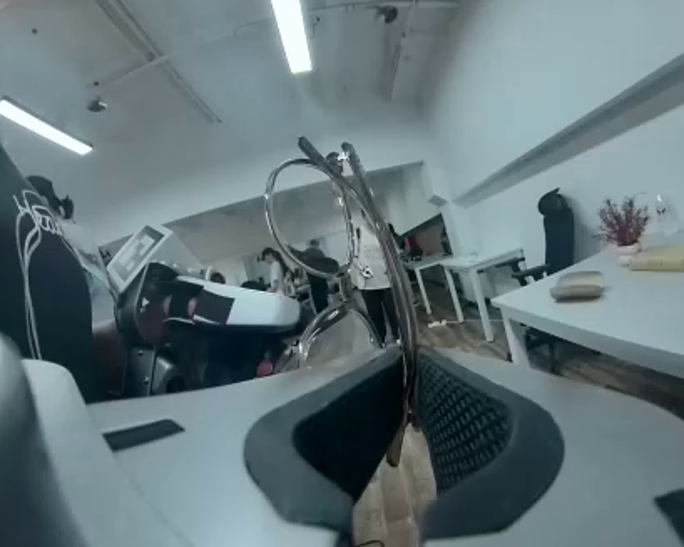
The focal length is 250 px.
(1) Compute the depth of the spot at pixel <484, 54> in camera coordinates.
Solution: 130.7 centimeters
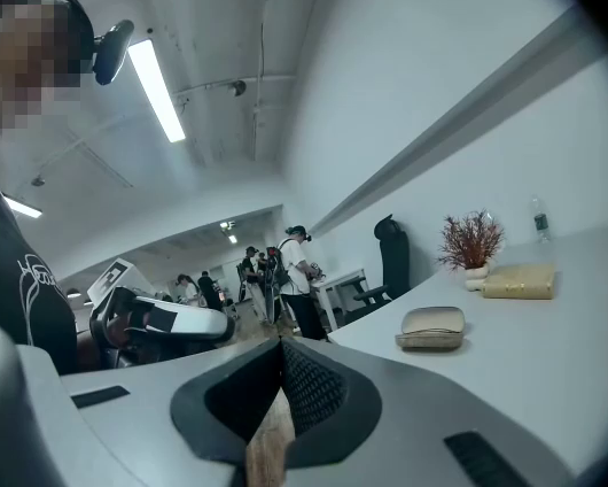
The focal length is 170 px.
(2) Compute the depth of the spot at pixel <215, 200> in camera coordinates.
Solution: 259.7 centimeters
